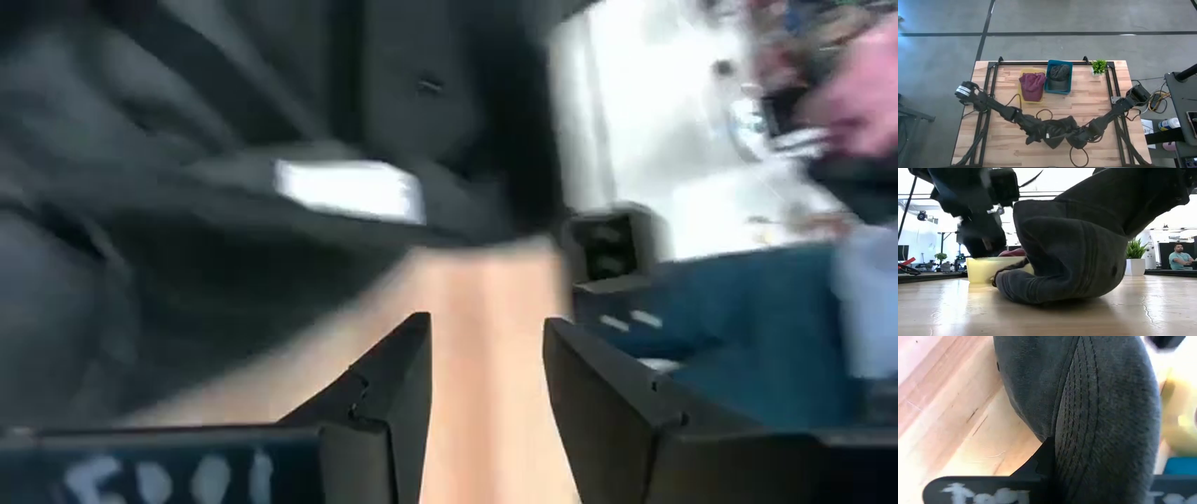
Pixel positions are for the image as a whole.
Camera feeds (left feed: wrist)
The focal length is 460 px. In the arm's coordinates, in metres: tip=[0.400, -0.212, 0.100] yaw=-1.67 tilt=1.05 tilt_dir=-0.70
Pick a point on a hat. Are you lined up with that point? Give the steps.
Hat: pixel (167, 240)
Where the gripper would land, going straight down: (318, 381)
Offset right in the picture ~ -0.059 m
Offset up in the picture ~ 0.034 m
Picture right, in the arm's axes = (cos(yaw), sin(yaw)) = (cos(-1.67), sin(-1.67)) = (-0.099, -0.995)
Picture up, in the arm's axes = (-sin(yaw), cos(yaw)) = (0.995, -0.099)
Move = offset right * picture right + offset up * picture up = -0.059 * (-0.099, -0.995) + 0.034 * (0.995, -0.099) = (0.040, 0.055) m
Target = tip + move = (0.400, -0.212) + (0.040, 0.055) = (0.440, -0.157) m
Length of the move = sqrt(0.040**2 + 0.055**2) = 0.068 m
Lined up (within 0.02 m)? 0.068 >= 0.02, so no
